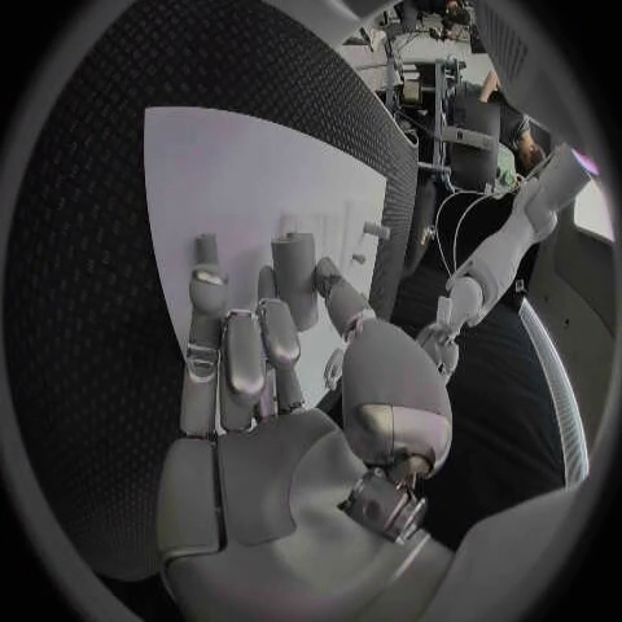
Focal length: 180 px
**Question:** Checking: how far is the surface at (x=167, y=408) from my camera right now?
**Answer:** The surface at (x=167, y=408) sits about 11.6 centimeters away.

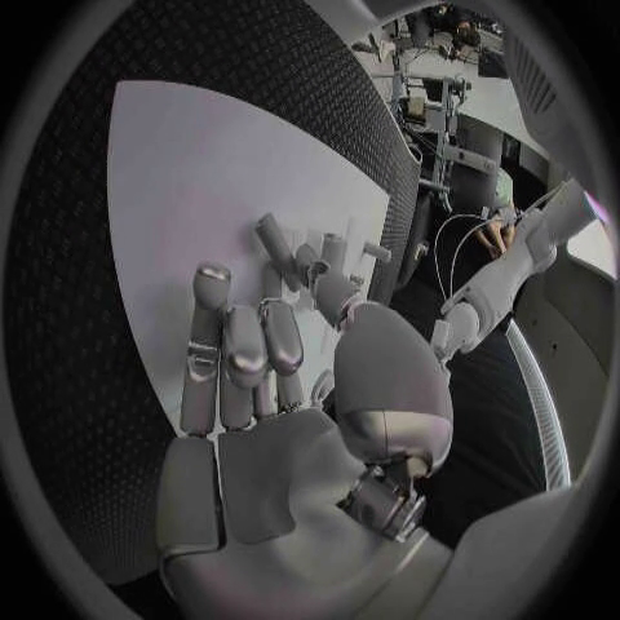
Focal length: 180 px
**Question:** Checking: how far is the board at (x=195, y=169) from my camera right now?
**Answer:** The board at (x=195, y=169) sits about 7.2 centimeters away.

